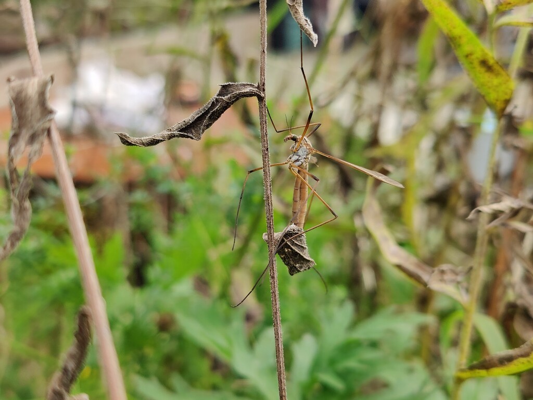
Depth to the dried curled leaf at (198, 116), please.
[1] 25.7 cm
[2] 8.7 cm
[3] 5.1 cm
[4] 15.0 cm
[4]
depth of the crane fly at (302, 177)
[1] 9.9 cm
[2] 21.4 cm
[2]
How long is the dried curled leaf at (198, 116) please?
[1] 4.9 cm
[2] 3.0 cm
[2]
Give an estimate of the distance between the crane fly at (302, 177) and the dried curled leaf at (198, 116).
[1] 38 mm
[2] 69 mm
[2]
